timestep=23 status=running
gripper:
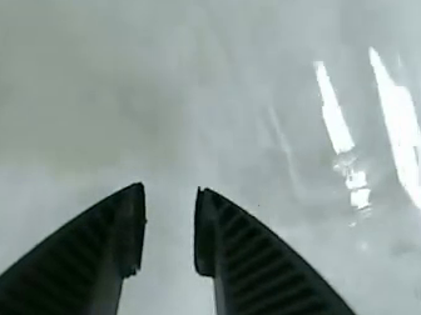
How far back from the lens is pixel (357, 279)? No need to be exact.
15 centimeters
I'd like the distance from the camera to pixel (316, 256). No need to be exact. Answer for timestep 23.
15 centimeters
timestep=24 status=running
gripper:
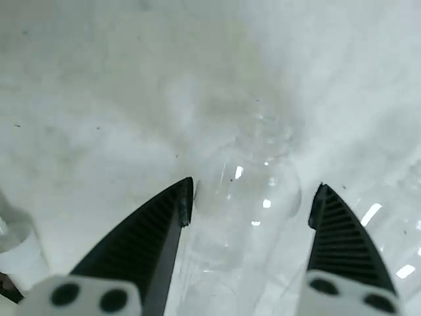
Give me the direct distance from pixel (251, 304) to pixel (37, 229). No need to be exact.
13 centimeters
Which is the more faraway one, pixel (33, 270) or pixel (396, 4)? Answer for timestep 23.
pixel (396, 4)
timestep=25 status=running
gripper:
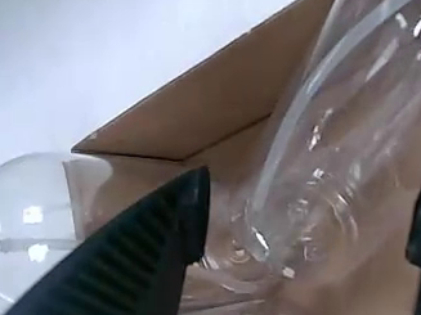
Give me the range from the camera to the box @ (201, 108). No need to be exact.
19 centimeters
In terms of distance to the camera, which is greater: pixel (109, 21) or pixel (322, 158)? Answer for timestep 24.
pixel (322, 158)
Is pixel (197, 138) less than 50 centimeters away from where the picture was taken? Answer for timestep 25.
yes
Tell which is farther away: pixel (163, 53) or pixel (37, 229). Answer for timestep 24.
pixel (37, 229)
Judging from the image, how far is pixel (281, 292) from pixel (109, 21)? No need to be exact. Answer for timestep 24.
17 centimeters
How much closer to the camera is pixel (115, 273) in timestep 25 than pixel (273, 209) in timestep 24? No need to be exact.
5 centimeters
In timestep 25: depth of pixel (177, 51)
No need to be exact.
25 centimeters
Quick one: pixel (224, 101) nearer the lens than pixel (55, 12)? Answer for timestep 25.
yes
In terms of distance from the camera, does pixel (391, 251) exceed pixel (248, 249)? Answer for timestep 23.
yes
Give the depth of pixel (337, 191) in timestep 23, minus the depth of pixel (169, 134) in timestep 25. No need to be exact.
-6 centimeters
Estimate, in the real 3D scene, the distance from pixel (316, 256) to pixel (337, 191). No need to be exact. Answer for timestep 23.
2 centimeters
